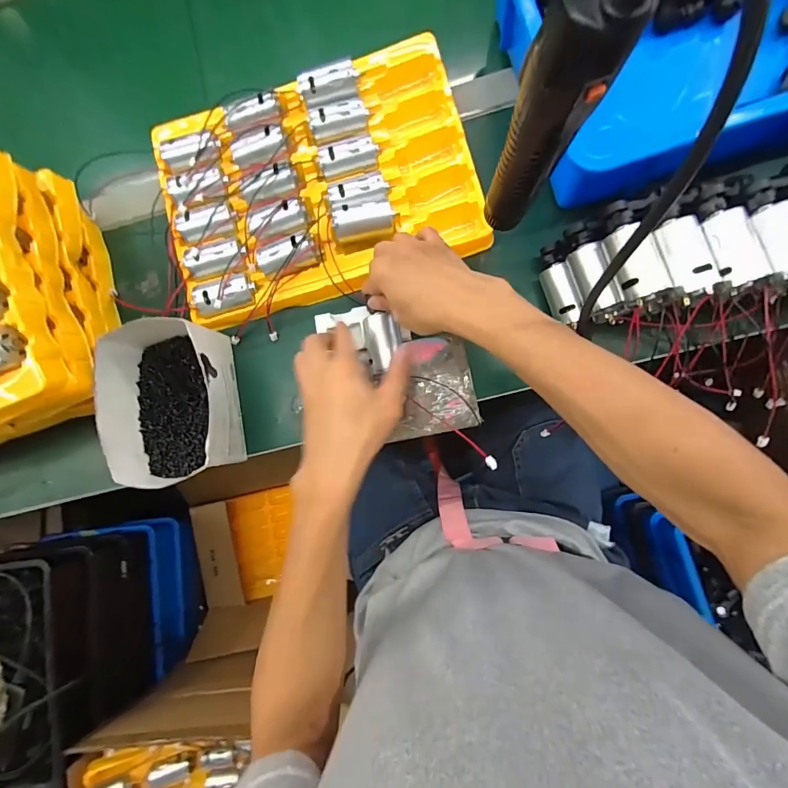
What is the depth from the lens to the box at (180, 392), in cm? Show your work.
Edges: (164, 316), (164, 488)
True size across the line of sight ≈ 17.2 cm
Size in pixels = 488 - 316 = 172 px
Focal length ≈ 400 px
Depth = focal length · true size / size in pixels = 400 · 17.2 / 172 = 40.0 cm
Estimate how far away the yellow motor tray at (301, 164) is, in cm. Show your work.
Edges: (169, 237), (468, 142)
True size across the line of sight ≈ 33.0 cm
Size in pixels = √((468 - 169)² + (237 - 142)²) = 314 px
Depth = focal length · true size / size in pixels = 400 · 33.0 / 314 = 42.0 cm
